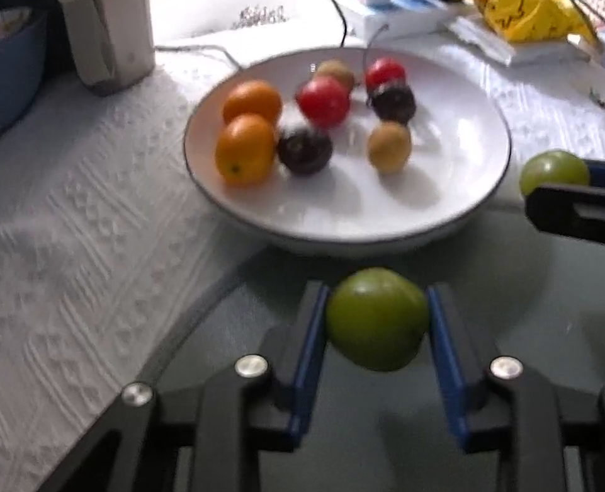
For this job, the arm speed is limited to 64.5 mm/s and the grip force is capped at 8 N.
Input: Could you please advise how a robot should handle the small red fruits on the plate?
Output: Gently, to avoid bruising them.
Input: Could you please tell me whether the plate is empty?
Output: No, there are several small fruits on the plate.
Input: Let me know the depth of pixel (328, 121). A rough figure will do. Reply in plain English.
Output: Somewhere near 21 centimeters.
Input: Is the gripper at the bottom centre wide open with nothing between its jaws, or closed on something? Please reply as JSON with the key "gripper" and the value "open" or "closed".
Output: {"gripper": "closed"}
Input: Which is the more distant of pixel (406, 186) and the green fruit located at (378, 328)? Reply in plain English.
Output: Pixel (406, 186) is farther.
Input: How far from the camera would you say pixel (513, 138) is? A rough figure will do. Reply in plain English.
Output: About 22 centimeters from the camera.
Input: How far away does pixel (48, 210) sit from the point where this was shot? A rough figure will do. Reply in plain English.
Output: I'd estimate 20 centimeters.
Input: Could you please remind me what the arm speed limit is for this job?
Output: 64.5 mm/s
